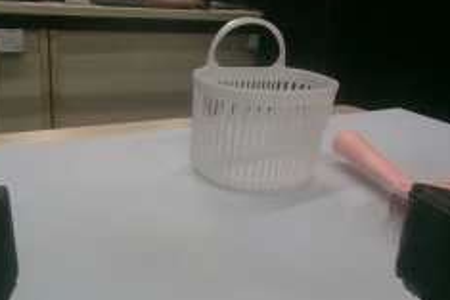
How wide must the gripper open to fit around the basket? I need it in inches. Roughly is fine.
5
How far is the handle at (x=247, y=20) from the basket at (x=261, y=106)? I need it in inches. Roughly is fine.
4
